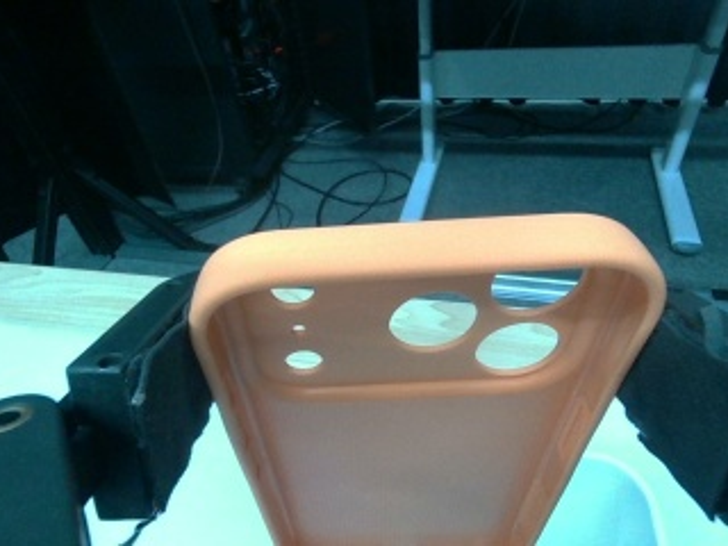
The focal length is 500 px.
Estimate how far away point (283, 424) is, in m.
0.10
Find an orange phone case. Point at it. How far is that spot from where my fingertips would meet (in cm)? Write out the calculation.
Where the fingertips would meet: at (402, 300), depth ~ 11.2 cm
Orange phone case: at (408, 447), depth ~ 10.3 cm
Forward = object depth - fingertip depth = 10.3 - 11.2 = -0.9 cm
Right of the fingertips ~ 0.1 cm
Down from the fingertips ~ 3.0 cm
Distance = sqrt(forward**2 + right**2 + down**2) = sqrt((-0.9)**2 + 0.1**2 + 3.0**2) = 3.1 cm
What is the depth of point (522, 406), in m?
0.09
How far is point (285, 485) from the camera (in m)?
0.12
